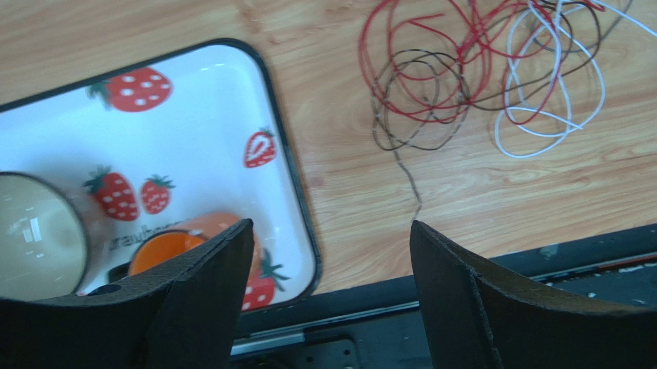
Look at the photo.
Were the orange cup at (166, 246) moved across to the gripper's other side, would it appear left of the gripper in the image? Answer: no
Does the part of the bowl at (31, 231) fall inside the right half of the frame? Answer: no
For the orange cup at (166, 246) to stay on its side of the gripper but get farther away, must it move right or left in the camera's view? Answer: left
